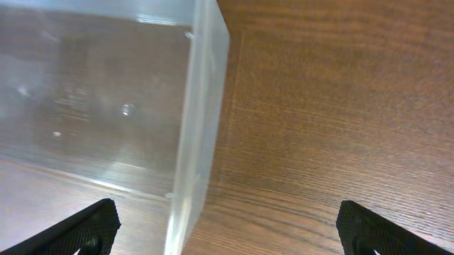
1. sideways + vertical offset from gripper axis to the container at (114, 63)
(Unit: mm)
105 mm to the left, 36 mm up
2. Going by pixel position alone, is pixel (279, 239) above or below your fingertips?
below
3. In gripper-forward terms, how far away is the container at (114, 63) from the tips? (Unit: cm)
14.9 cm
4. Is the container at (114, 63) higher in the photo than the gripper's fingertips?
yes
